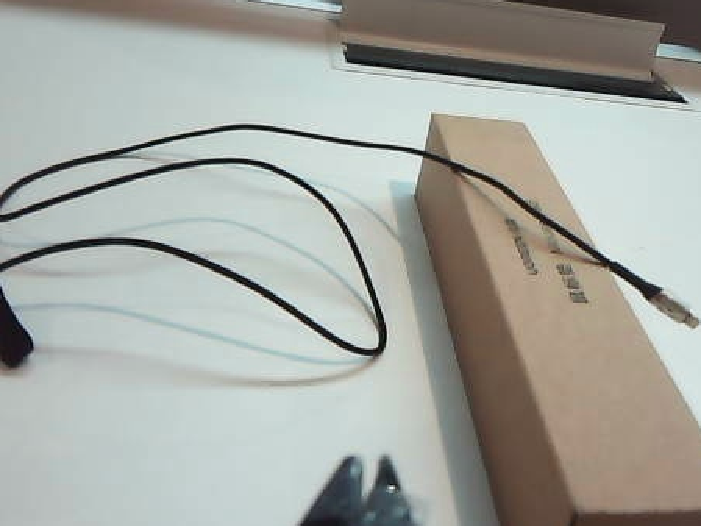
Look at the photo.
The brown cardboard box @ (x=608, y=478) lies roughly 178 millimetres from the fingertips.
